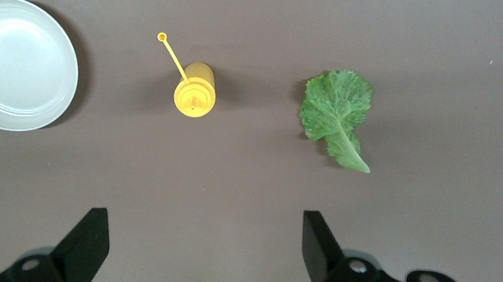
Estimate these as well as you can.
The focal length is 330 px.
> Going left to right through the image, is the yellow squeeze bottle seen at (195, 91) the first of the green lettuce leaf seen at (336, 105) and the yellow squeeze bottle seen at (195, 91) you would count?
yes
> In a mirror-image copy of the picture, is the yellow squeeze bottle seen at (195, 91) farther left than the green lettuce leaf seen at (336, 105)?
no
